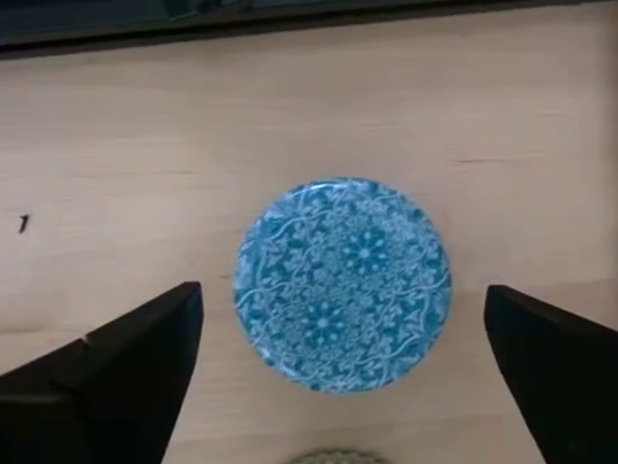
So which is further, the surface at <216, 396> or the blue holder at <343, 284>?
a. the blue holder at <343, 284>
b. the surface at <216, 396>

b. the surface at <216, 396>

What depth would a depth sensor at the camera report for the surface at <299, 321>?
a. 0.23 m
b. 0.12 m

b. 0.12 m

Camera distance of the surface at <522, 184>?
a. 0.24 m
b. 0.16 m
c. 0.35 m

b. 0.16 m

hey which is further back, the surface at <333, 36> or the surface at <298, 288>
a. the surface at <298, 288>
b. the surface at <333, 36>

b. the surface at <333, 36>

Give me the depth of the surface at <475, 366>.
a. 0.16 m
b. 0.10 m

a. 0.16 m

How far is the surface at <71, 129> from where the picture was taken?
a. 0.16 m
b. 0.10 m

a. 0.16 m

